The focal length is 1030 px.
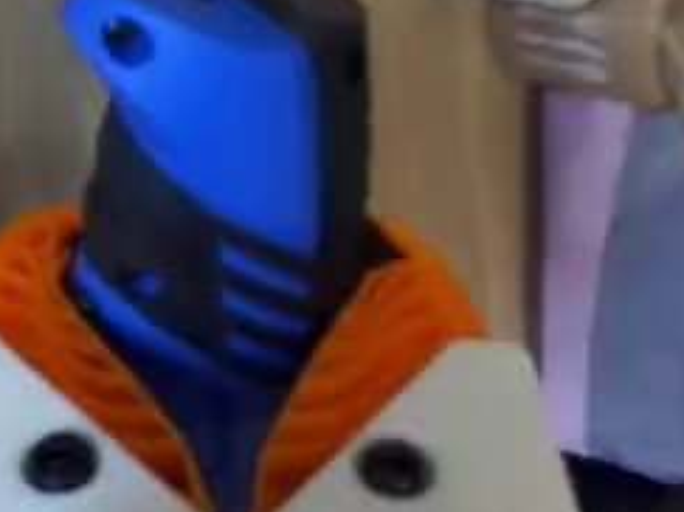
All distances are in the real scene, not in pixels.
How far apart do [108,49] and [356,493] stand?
0.249ft

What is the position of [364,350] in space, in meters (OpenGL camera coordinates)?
(0.003, -0.014, -0.158)

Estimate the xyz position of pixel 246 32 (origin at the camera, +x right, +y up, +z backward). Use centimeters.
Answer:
(-1.4, 3.3, -15.2)

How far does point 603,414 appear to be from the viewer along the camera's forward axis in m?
0.448

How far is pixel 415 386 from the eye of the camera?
14.4cm

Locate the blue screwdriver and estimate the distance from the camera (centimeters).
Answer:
(201, 113), 15.4 centimeters

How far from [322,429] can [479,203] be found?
0.831 ft

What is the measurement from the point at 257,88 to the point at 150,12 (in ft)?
0.064

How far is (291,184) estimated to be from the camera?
159mm

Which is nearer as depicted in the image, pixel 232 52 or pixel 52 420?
pixel 52 420

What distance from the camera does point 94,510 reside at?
117mm

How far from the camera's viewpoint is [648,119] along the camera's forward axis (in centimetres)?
36.2

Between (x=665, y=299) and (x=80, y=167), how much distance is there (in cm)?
24.5

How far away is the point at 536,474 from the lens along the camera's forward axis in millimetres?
133

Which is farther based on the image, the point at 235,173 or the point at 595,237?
the point at 595,237

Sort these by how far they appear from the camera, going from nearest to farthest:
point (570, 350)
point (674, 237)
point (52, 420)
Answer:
point (52, 420), point (674, 237), point (570, 350)

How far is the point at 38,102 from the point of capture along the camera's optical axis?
0.222m

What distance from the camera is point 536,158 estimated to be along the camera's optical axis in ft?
1.340
